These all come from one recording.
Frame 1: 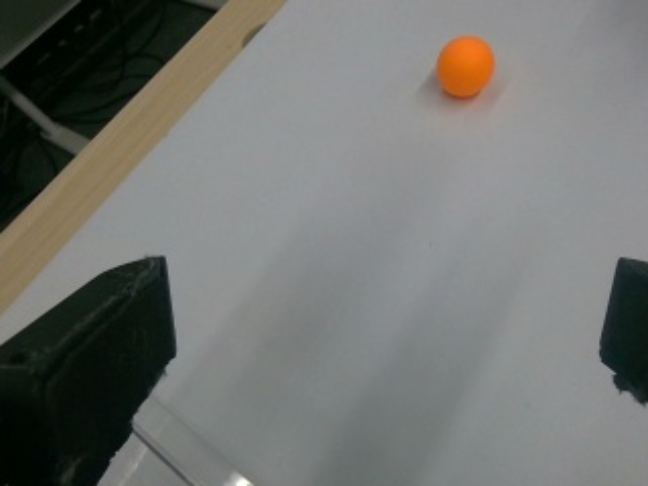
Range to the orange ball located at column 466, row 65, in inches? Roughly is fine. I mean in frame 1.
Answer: 12 inches
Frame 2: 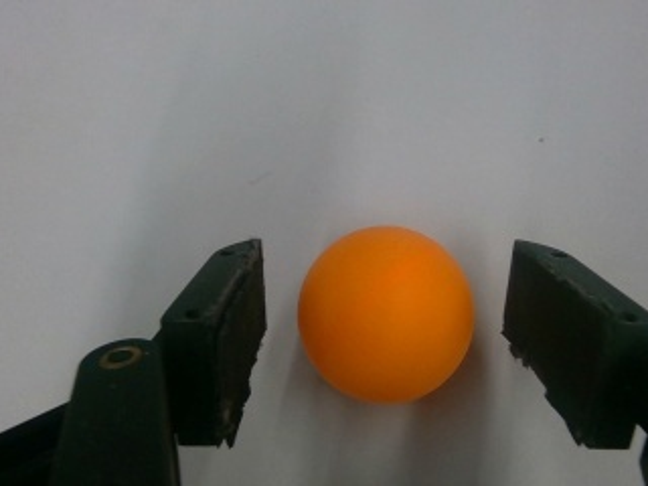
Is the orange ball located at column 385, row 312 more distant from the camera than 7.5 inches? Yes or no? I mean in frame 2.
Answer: No
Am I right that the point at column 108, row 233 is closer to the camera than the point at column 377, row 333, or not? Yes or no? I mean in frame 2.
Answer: No
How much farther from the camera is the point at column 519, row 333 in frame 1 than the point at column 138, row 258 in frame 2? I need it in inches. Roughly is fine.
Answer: 3 inches
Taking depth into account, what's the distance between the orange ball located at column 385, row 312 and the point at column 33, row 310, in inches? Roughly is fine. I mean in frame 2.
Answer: 5 inches
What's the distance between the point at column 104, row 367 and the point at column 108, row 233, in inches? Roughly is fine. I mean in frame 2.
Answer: 4 inches
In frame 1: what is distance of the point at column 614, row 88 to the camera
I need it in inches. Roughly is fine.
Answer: 12 inches
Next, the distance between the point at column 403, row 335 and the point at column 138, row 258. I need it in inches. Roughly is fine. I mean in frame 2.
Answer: 4 inches
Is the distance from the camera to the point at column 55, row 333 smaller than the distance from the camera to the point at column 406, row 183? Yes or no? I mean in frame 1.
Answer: Yes
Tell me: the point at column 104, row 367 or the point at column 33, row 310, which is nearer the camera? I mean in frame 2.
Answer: The point at column 104, row 367
